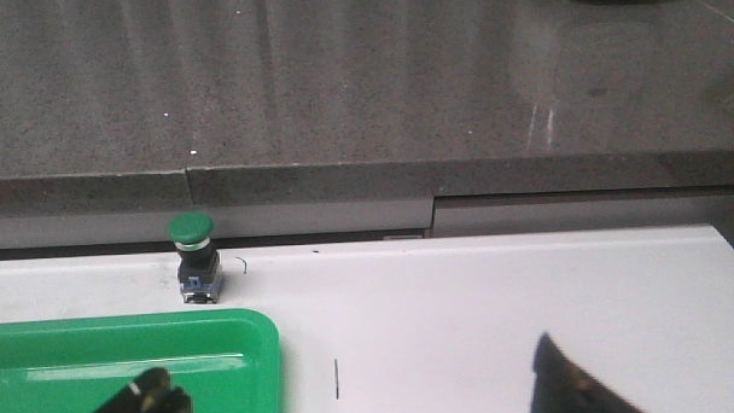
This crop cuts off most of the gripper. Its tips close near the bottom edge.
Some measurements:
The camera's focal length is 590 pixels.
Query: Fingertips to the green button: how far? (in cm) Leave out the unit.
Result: 40.0
